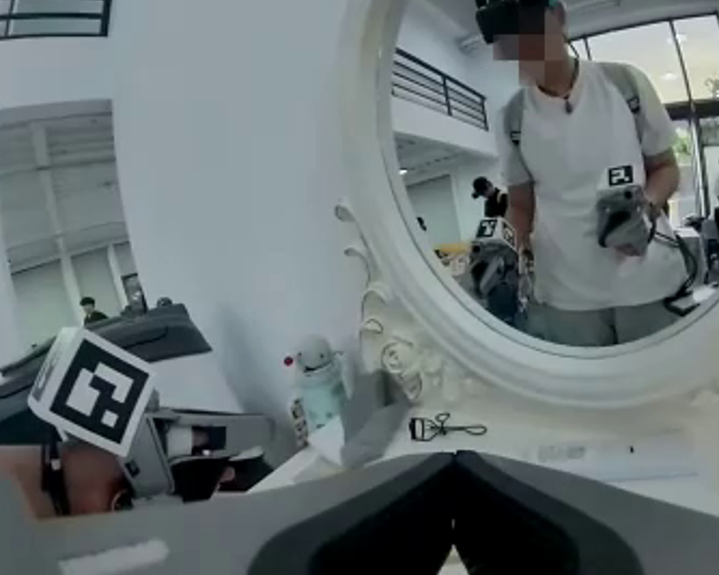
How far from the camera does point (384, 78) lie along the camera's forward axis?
0.405m

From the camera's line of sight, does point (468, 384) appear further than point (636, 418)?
Yes

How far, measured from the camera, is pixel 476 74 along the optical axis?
4078mm

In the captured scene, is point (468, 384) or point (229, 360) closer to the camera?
point (468, 384)

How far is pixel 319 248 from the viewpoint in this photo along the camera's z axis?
552 mm

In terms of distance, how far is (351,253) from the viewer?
47.6 cm

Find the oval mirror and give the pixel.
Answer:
[599, 104]

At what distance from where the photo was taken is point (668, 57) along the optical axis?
2.248m

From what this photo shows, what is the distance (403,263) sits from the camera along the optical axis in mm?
413

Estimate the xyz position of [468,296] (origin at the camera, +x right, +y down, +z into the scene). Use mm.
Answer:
(141, 11, 411)

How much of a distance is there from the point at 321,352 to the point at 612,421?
0.430 m

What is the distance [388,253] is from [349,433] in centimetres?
26.3

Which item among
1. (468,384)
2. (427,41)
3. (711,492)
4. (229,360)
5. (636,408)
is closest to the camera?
(711,492)

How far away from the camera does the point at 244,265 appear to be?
76.6 centimetres

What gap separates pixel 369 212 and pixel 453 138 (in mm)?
4054

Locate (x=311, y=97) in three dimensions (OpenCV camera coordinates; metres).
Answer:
(-0.084, -0.283, 0.471)

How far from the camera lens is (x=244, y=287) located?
80.0 cm

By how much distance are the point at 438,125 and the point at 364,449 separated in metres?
4.156
